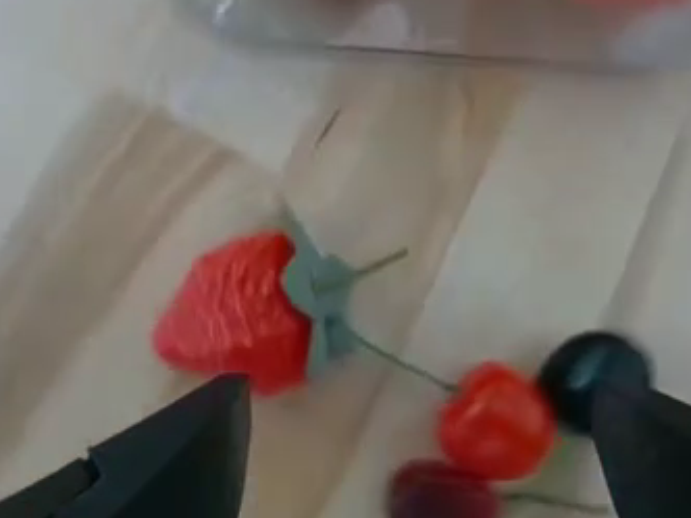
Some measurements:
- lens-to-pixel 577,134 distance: 171 mm
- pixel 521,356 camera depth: 161 mm
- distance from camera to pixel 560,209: 168 mm
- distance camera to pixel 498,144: 166 mm
